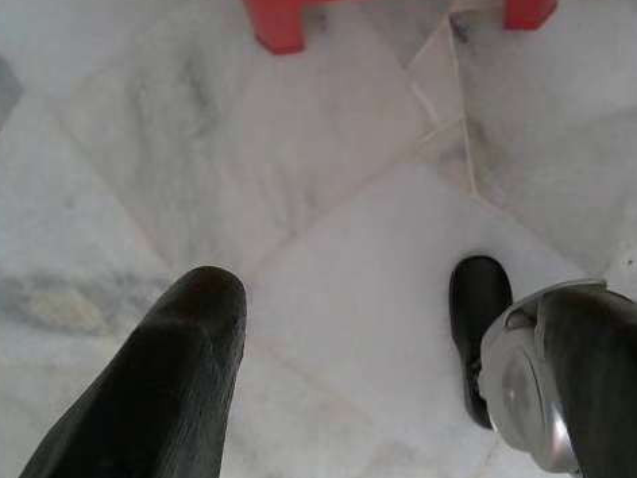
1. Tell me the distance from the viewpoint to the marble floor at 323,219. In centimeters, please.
64.7 centimeters
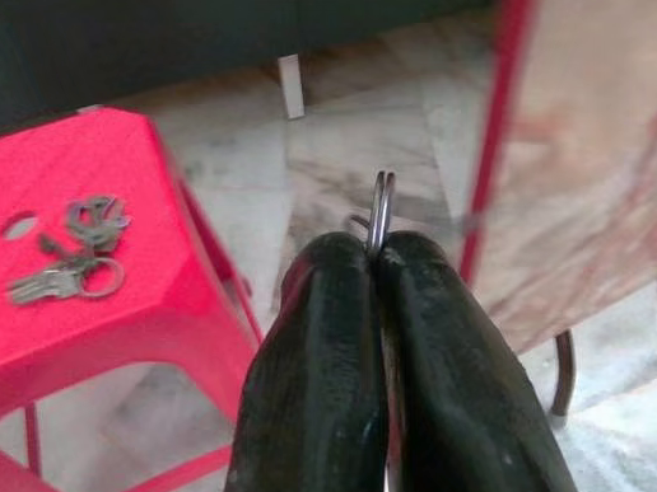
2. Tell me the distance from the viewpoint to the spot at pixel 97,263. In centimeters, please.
42.2 centimeters
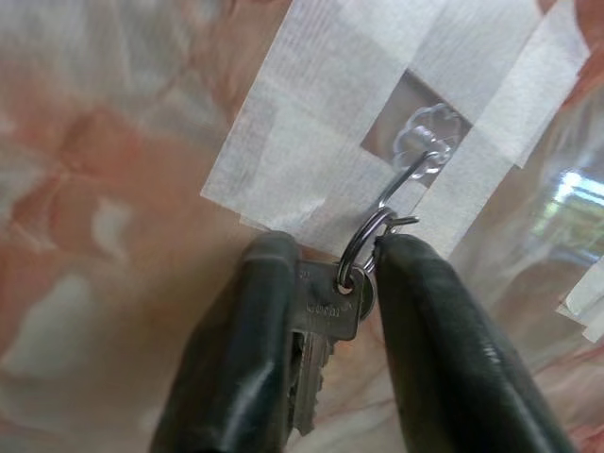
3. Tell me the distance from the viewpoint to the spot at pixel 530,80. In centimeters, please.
11.4 centimeters
